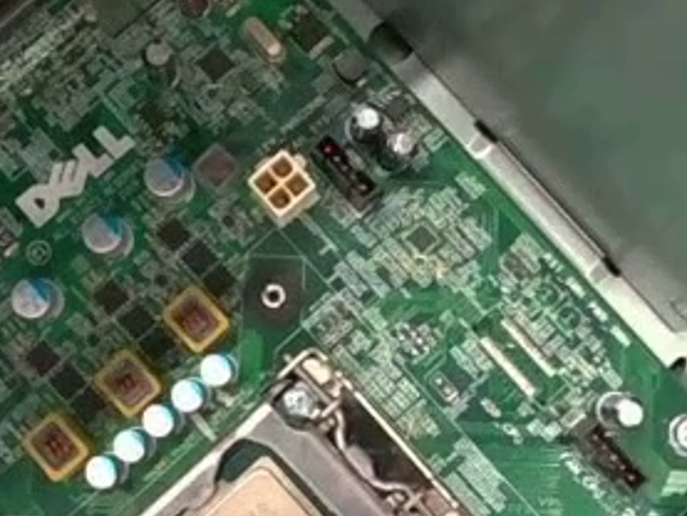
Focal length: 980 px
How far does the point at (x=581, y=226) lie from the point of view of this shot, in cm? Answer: 21.0 cm.
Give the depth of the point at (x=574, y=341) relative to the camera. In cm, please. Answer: 20.2 cm.
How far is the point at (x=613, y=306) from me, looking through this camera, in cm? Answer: 20.9 cm.
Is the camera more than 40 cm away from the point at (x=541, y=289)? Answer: No.
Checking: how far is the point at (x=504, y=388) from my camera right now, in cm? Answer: 20.0 cm.
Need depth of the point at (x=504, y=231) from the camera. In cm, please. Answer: 20.5 cm.
